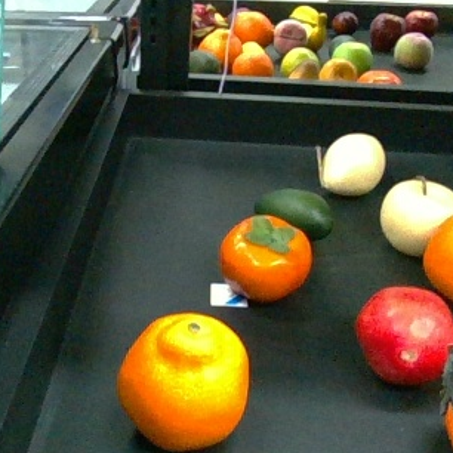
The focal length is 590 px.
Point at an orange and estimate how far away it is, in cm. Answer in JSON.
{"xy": [184, 370], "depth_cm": 41.7}
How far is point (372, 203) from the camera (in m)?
0.782
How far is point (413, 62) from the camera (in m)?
1.158
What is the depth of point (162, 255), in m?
0.682
